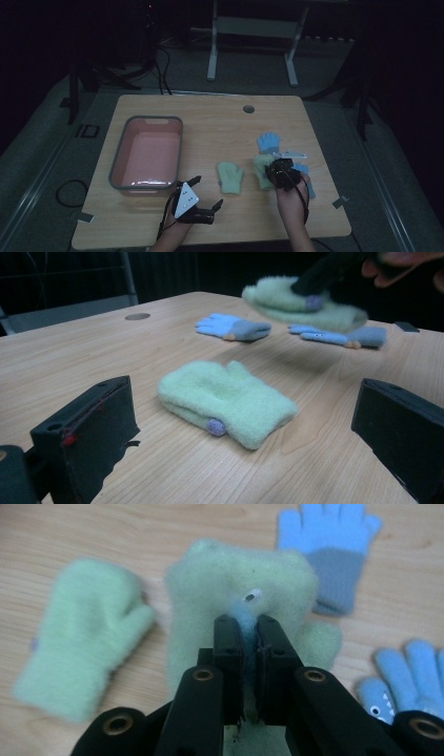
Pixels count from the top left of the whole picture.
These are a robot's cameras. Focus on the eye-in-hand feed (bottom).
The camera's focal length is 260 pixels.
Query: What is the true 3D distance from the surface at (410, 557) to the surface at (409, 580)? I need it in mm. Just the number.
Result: 25
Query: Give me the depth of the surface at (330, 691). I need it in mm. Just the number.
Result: 65
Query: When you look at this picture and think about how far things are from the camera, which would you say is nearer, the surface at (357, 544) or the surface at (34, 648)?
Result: surface at (34, 648)
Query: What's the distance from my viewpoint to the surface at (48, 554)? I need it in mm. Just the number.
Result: 225
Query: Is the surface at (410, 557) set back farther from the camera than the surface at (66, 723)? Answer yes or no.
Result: Yes.
